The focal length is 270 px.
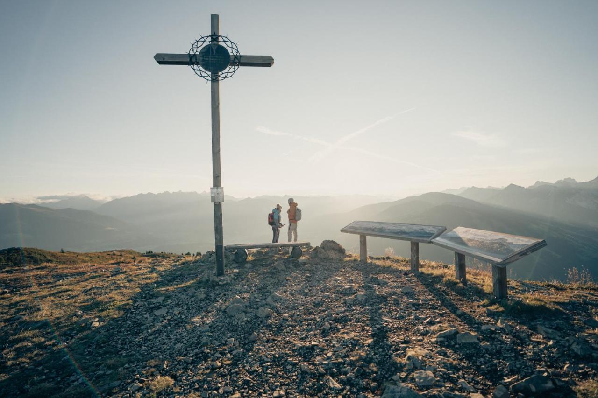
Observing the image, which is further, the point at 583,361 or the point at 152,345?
the point at 152,345

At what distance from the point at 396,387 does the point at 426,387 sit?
0.40 metres

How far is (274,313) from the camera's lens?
6582 mm

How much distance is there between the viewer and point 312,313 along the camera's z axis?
6.51 m

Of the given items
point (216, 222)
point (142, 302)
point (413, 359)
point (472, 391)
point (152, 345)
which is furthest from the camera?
point (216, 222)

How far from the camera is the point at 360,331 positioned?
17.9ft

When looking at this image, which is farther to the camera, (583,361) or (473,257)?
(473,257)

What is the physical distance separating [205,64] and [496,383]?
11.1m

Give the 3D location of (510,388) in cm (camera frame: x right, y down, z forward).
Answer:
(283, 255, 358)

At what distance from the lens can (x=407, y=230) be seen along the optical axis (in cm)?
945

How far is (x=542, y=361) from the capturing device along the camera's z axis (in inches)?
158

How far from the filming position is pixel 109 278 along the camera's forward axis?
1038cm

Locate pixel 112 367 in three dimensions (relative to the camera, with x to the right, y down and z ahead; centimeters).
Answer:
(-330, 298, 472)

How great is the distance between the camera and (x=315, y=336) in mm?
5449

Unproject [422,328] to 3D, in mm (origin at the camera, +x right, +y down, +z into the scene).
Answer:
(2473, 2590, 5348)

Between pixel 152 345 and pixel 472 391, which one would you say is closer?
pixel 472 391

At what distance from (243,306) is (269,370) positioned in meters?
2.66

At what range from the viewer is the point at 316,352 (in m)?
4.86

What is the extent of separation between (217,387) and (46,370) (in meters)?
3.22

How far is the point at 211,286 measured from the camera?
8.53 meters

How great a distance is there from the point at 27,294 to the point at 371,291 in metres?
10.9

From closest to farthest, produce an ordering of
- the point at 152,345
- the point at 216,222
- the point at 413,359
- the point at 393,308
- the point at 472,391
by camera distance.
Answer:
1. the point at 472,391
2. the point at 413,359
3. the point at 152,345
4. the point at 393,308
5. the point at 216,222

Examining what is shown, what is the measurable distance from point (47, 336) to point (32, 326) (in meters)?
0.86
